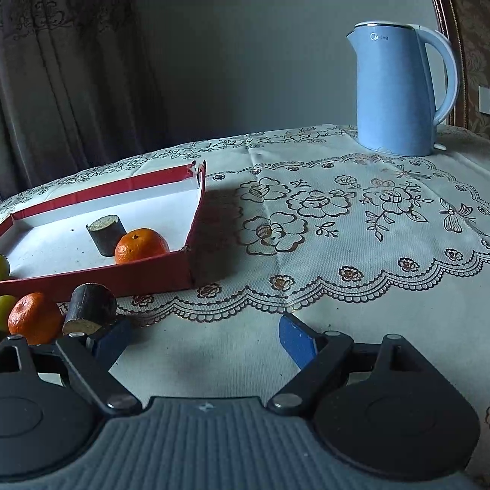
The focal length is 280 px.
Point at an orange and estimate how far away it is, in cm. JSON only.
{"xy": [139, 244], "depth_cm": 20.7}
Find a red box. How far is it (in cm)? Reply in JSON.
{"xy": [39, 237], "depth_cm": 34.4}
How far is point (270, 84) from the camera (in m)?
0.93
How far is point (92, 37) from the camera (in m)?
0.85
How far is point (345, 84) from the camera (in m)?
0.80
